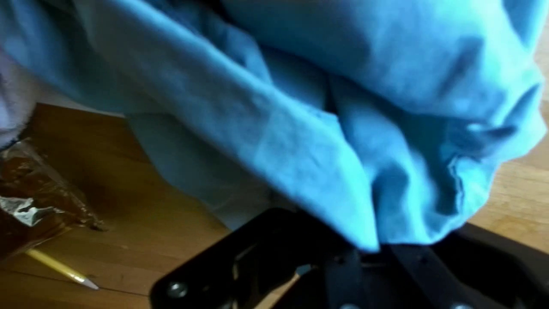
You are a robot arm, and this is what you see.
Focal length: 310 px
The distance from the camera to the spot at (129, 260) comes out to 29.3 cm.
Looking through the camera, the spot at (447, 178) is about 10.5 cm away.
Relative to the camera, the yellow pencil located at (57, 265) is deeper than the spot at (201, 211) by 4.2 cm.
